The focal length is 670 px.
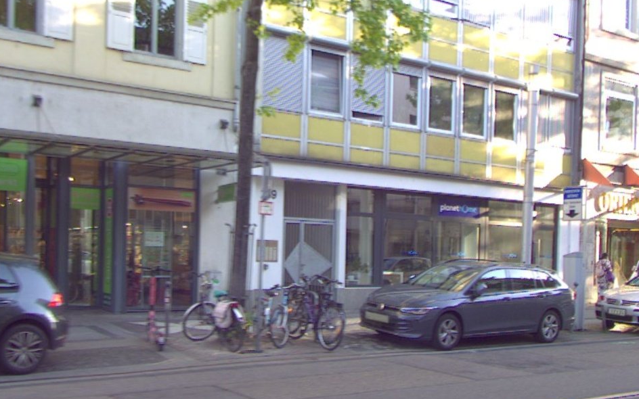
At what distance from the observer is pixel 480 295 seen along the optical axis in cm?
1218

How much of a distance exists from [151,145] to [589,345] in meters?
8.52

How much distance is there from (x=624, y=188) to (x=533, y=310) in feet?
43.1

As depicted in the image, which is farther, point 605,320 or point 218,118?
point 605,320

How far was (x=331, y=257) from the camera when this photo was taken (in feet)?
55.5

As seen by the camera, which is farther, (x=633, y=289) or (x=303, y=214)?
(x=303, y=214)

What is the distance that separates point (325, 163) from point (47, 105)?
6630 millimetres

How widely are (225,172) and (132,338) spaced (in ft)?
18.3

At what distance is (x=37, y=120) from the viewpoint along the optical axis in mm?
12539

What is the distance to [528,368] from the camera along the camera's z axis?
9067 millimetres

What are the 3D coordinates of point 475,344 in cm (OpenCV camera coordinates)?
(267, 243, 1175)

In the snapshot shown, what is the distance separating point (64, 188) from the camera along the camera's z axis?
13655 millimetres

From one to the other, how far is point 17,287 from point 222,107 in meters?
7.87

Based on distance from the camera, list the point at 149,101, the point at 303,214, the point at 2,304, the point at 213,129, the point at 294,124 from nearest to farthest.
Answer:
the point at 2,304
the point at 149,101
the point at 213,129
the point at 294,124
the point at 303,214

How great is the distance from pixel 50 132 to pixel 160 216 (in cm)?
553

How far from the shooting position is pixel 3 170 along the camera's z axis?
40.6 feet

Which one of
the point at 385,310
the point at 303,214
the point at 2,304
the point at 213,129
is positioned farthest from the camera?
the point at 303,214

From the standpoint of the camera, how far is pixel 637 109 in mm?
24955

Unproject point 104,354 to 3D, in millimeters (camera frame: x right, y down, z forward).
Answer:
(-3001, 2063, 8898)

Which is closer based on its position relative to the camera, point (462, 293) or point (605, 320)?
point (462, 293)

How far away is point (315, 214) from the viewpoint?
17.5m

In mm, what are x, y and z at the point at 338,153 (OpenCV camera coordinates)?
(429, -1096, 17010)

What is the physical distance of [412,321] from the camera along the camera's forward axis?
11.4 metres
